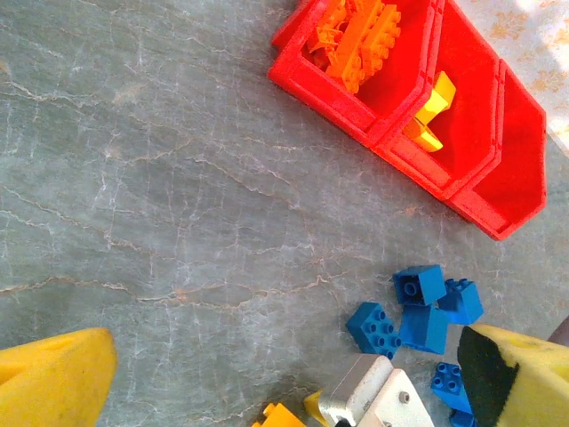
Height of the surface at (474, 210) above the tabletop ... 3.5 centimetres
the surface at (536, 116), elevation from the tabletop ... 7.4 centimetres
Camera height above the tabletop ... 24.4 centimetres
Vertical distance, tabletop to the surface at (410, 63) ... 6.7 centimetres
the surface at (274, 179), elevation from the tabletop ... 0.0 centimetres
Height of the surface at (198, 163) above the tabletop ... 0.0 centimetres
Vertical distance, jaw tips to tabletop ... 16.2 centimetres
